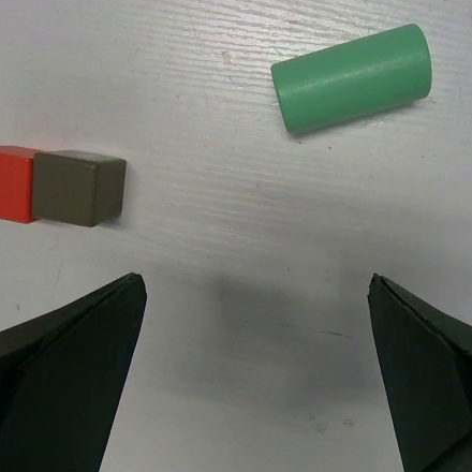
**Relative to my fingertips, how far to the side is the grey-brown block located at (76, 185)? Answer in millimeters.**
Left by 78mm

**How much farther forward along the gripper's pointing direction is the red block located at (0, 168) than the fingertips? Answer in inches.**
2.2in

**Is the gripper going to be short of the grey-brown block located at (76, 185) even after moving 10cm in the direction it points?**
No

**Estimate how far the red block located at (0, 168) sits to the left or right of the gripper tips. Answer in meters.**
Left by 0.112m

